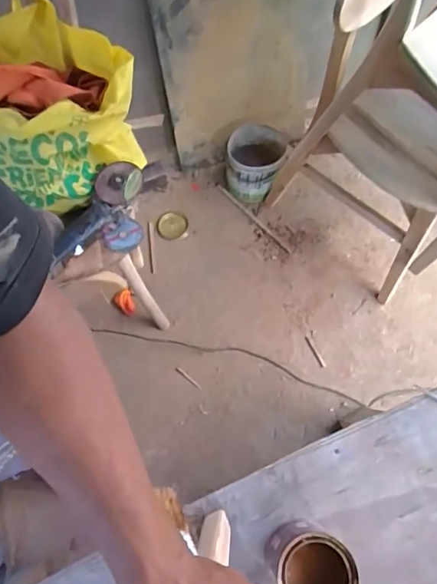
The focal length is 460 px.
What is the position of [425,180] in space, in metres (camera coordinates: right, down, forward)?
(0.474, -0.254, 1.052)

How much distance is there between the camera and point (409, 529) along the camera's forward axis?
77.2 centimetres

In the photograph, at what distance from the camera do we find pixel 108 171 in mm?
932

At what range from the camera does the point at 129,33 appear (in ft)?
3.97

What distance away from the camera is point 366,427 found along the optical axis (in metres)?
0.83

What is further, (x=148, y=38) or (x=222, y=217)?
(x=222, y=217)

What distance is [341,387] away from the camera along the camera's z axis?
1.33 metres

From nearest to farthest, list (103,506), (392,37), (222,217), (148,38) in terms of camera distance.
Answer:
(103,506), (392,37), (148,38), (222,217)

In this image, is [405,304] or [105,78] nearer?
[105,78]

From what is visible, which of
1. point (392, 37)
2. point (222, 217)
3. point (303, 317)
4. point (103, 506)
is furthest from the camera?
point (222, 217)

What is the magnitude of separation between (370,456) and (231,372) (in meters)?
0.58

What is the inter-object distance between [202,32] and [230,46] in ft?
0.30

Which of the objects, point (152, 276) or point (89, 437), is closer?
point (89, 437)

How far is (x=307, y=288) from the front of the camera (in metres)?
1.44

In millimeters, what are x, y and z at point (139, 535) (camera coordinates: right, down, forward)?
(-50, 154, 293)

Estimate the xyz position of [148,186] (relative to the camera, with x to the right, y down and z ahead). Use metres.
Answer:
(-0.239, -0.358, 1.560)

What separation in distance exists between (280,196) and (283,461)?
0.93 meters

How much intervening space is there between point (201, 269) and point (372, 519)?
0.91m

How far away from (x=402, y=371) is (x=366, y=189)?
0.63 metres

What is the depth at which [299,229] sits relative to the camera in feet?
5.07

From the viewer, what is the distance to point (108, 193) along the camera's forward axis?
35.89 inches

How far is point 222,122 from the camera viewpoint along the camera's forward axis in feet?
4.97

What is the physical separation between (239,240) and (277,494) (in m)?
0.89
